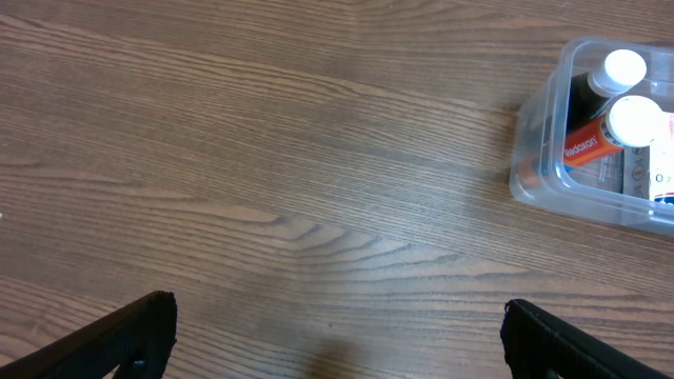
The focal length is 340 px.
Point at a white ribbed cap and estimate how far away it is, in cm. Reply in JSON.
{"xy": [616, 75], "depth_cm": 24.9}
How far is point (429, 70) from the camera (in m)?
0.378
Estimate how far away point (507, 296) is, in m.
0.328
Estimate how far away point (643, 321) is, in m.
0.322
